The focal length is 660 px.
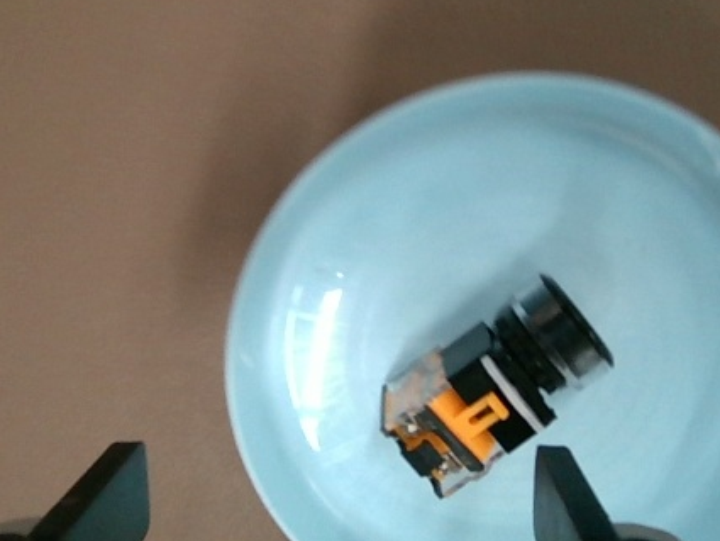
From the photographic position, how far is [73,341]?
0.237 m

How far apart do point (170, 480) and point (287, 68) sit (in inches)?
6.05

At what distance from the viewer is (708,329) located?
0.701 feet

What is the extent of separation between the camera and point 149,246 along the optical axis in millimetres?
228

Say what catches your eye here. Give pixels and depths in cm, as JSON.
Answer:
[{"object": "light blue plate", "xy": [346, 209], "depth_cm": 21.2}, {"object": "orange switch", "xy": [497, 387], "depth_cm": 19.0}]

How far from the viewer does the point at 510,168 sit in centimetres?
20.7

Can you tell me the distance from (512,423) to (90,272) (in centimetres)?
15.0

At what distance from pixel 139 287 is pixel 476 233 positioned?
117mm

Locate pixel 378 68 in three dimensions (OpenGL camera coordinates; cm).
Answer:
(0.6, 6.6, -21.0)

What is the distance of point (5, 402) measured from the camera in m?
0.244

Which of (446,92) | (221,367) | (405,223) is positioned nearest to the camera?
(446,92)

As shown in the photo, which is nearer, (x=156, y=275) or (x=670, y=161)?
(x=670, y=161)

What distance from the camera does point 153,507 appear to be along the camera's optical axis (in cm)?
25.0

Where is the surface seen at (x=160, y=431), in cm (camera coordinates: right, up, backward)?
(-7.2, -5.8, -24.3)

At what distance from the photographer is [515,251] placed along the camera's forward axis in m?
0.214

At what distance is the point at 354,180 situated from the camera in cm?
20.7

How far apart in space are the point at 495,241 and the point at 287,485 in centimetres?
10.9

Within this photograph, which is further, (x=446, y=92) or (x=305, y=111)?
(x=305, y=111)
